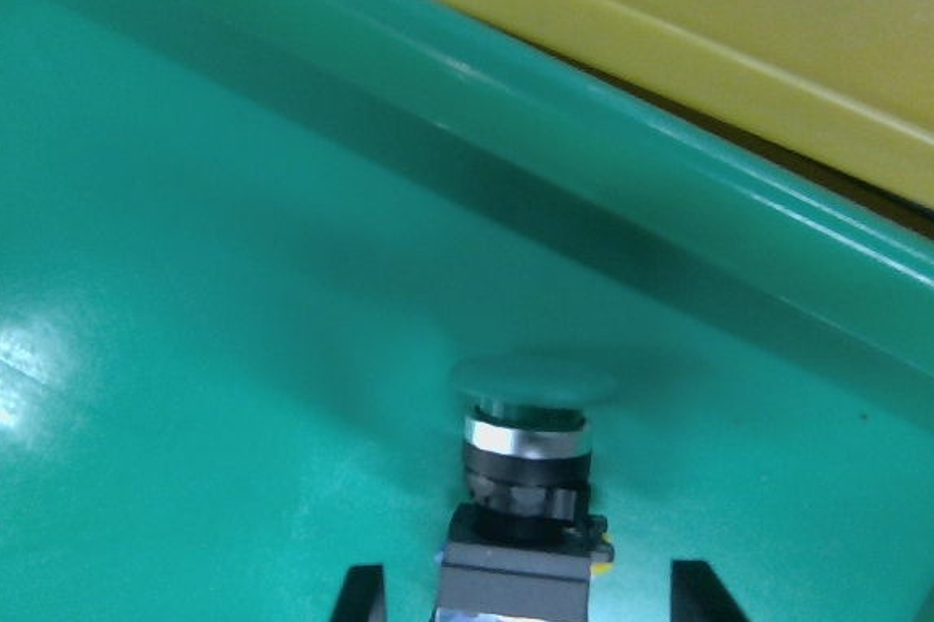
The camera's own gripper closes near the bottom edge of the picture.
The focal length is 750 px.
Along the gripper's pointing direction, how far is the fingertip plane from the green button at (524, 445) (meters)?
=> about 0.008 m
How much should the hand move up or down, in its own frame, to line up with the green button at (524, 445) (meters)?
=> 0.032 m up
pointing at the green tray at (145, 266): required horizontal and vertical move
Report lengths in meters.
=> 0.098 m to the left and 0.070 m up
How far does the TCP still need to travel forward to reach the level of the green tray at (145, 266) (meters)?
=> about 0.046 m
